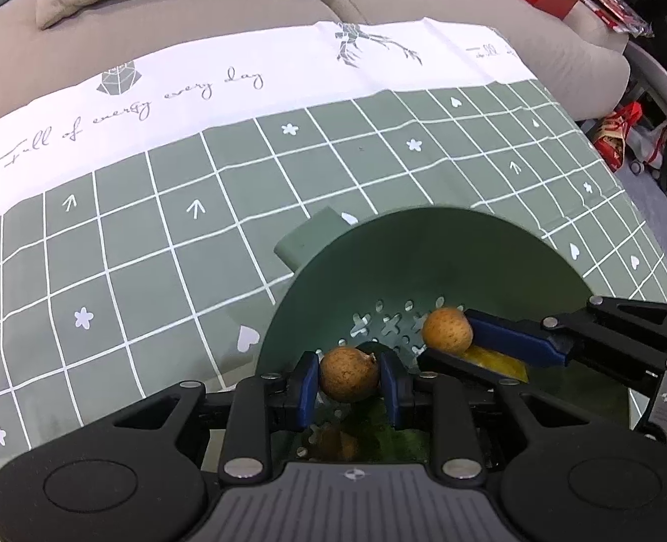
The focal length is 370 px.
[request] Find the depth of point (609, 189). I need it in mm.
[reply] Maybe 345 mm.
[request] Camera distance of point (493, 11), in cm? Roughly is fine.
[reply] 52 cm.
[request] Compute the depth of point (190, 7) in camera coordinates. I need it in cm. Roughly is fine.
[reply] Estimated at 35 cm.
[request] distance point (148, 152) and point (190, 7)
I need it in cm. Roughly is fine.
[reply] It's about 26 cm.
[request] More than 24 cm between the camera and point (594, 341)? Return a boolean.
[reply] false
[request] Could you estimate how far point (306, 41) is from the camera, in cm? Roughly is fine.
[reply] Its depth is about 36 cm.
